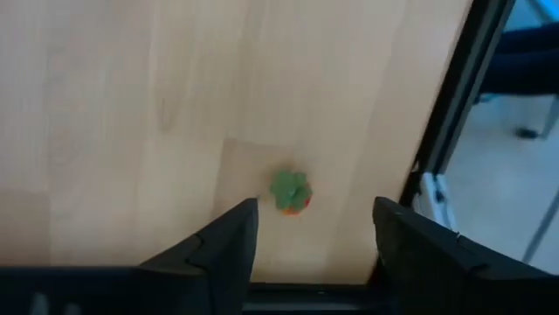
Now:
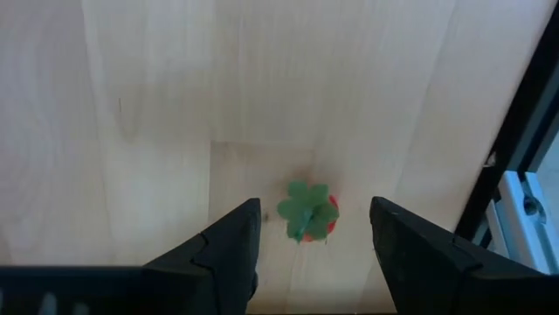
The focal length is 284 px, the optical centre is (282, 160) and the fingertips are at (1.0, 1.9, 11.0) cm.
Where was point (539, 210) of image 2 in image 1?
[445, 200]
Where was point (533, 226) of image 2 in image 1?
[440, 210]
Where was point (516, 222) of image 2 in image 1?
[430, 208]
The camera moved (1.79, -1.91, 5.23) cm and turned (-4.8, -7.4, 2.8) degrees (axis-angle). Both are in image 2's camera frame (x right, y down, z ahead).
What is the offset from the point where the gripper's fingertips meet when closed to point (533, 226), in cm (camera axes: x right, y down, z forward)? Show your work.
In image 1: (440, 210)
Lens distortion: small
Without the rotation = (440, 210) rotated by (4.8, 7.4, -2.8) degrees = (492, 180)
Shift in y = 180 - 226 = -46 px
Pixels from centre = 180 - 160 = 20 px
Depth = (focal length * move down - pixels from centre * move ahead) / shift = (284 * (-1.91) - 20 * 5.23) / (-46) = (-542.44 - 104.6) / (-46) = -647.04 / (-46) = 14.1 cm
Right of the camera = (x - centre x) * depth / focal length = (533 - 282) * 14.1 / 284 = 12.5 cm
Down from the camera = (y - centre y) * depth / focal length = (226 - 160) * 14.1 / 284 = 3.3 cm
From the fingertips = (right, down, depth) - fingertips = (12.5, 3.3, 14.1) - (1.0, 1.9, 11.0) = (11.5, 1.4, 3.1) cm
Is that point where the fingertips would close? no
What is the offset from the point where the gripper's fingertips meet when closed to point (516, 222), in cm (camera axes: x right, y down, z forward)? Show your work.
In image 1: (430, 208)
Lens distortion: small
Without the rotation = (430, 208) rotated by (4.8, 7.4, -2.8) degrees = (480, 178)
Shift in y = 178 - 222 = -44 px
Pixels from centre = 178 - 160 = 18 px
Depth = (focal length * move down - pixels from centre * move ahead) / shift = (284 * (-1.91) - 18 * 5.23) / (-44) = (-542.44 - 94.14) / (-44) = -636.58 / (-44) = 14.5 cm
Right of the camera ~ 12.2 cm
Down from the camera ~ 3.2 cm
From the fingertips = (right, down, depth) - fingertips = (12.2, 3.2, 14.5) - (1.0, 1.9, 11.0) = (11.2, 1.3, 3.5) cm
Is that point where the fingertips would close? no
